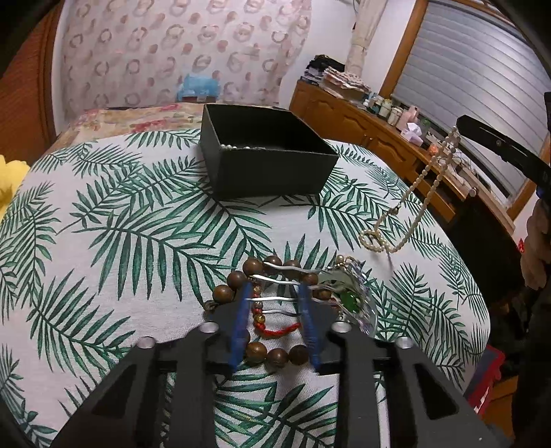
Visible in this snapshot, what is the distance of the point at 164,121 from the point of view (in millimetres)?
886

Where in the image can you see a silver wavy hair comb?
(275, 281)

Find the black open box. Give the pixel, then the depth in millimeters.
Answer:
[262, 162], 180 millimeters

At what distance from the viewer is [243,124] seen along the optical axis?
258mm

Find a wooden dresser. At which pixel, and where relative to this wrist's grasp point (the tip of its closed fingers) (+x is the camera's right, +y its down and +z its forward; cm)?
(372,128), offset (67.1, -77.1, 108.9)

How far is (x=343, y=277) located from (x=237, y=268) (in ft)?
0.273

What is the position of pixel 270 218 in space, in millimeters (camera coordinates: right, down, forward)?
(-5, -16, 202)

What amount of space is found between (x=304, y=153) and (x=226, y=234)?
0.103 meters

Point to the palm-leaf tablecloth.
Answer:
(114, 221)

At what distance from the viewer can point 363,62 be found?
141.5cm

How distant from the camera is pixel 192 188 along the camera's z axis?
0.199 m

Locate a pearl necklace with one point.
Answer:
(418, 193)

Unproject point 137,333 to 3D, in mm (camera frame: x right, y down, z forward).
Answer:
(-88, 63, 103)

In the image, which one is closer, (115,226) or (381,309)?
(115,226)

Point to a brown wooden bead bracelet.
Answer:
(257,350)

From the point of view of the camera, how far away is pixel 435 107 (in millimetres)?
1088

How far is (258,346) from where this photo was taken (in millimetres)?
114

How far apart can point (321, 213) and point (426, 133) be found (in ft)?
5.266

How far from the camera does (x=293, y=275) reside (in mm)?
147

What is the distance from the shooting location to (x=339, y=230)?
0.218 meters

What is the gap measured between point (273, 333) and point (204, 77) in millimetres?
2085

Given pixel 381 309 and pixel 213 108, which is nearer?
pixel 381 309

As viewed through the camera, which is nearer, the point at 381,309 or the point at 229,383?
the point at 229,383
